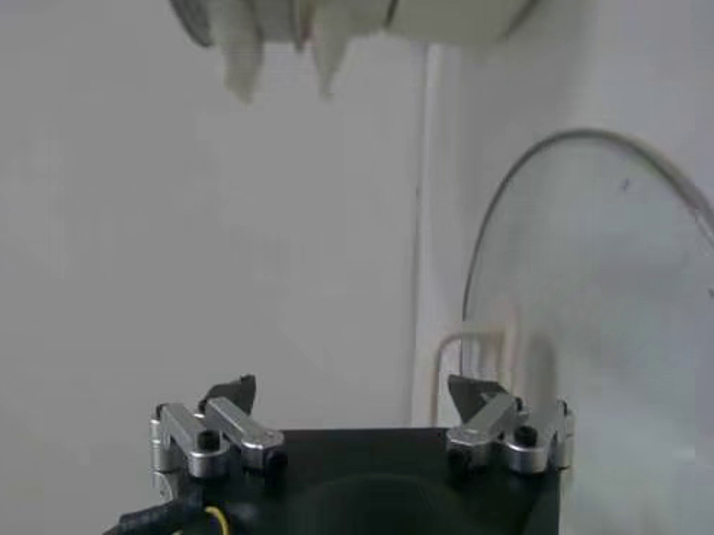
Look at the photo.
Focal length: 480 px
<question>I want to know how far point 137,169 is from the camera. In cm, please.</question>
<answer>About 59.1 centimetres from the camera.</answer>
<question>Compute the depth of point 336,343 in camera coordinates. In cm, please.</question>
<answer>63.8 centimetres from the camera.</answer>
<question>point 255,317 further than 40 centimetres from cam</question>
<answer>Yep</answer>
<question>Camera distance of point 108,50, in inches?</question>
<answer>Close to 22.4 inches.</answer>
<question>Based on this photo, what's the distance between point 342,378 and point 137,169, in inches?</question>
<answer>Straight line: 15.0 inches.</answer>
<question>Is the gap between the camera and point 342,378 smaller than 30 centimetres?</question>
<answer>Nope</answer>
